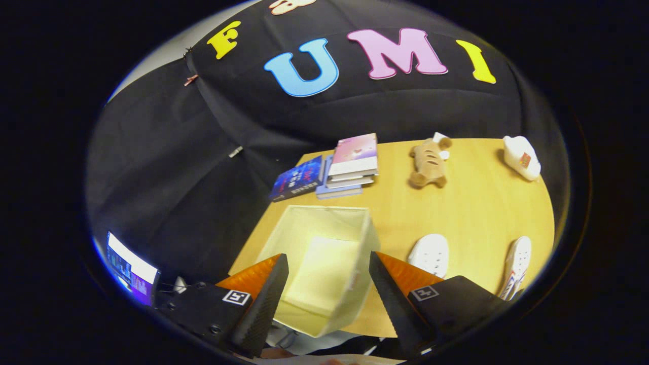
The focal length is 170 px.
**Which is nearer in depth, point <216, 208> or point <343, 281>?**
point <343, 281>

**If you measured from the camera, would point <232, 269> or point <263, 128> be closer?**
point <232, 269>

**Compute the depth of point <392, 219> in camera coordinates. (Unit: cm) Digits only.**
42.2

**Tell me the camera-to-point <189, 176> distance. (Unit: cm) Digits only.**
69.8

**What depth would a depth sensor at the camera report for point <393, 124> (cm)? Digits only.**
66.9

